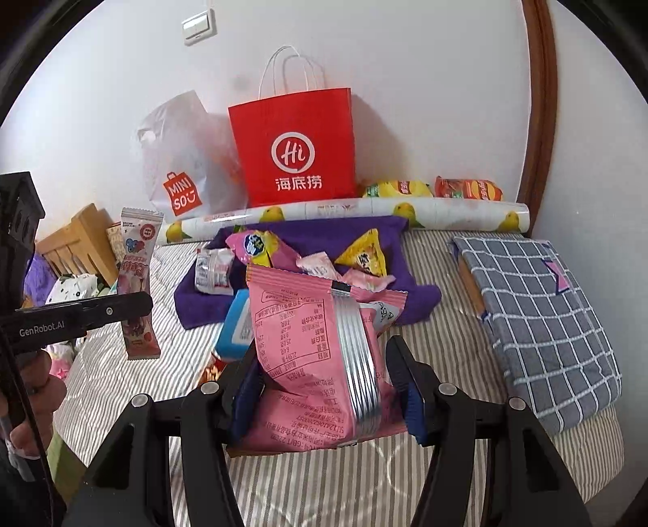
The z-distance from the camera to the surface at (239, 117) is 15.0 in.
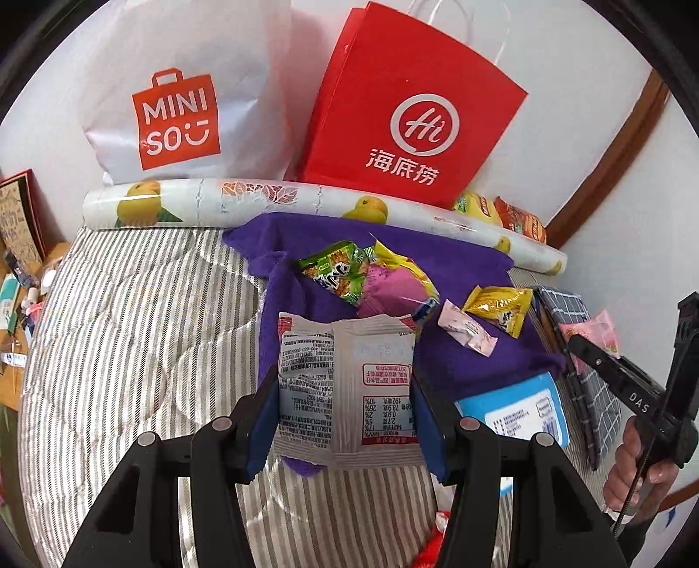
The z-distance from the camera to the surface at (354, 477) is 6.8 in.
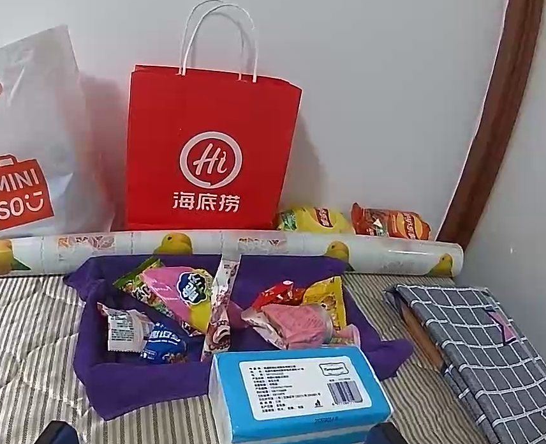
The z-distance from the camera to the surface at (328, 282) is 18.9 in.
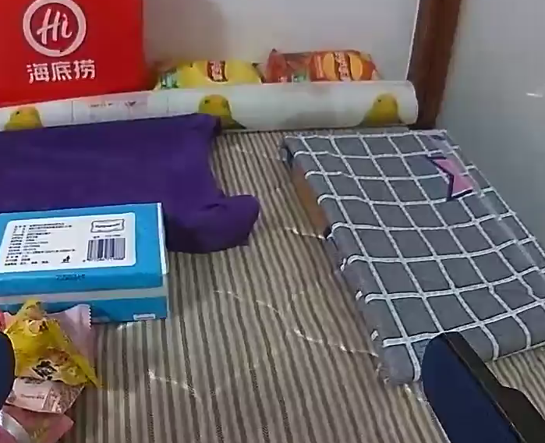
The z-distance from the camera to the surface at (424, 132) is 24.3 in.
